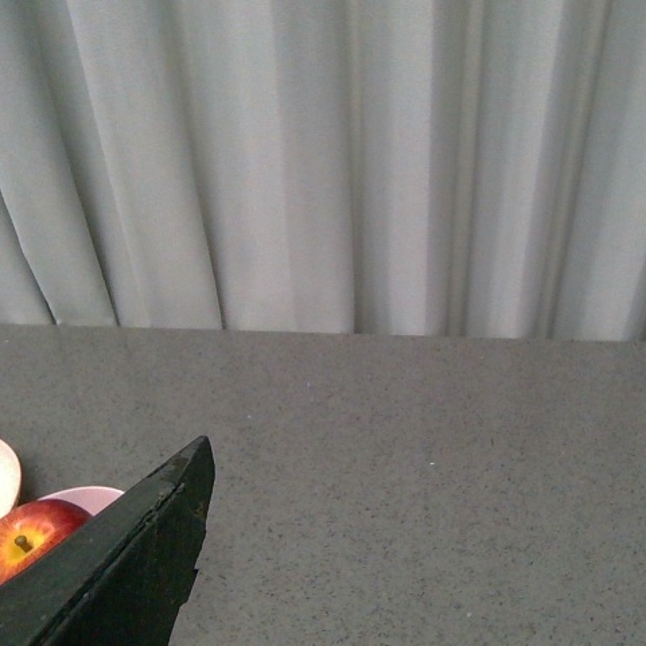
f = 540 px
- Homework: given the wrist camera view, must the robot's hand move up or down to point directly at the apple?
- Down
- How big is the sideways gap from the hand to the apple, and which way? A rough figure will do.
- Left by 9 in
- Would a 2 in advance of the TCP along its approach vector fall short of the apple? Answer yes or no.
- Yes
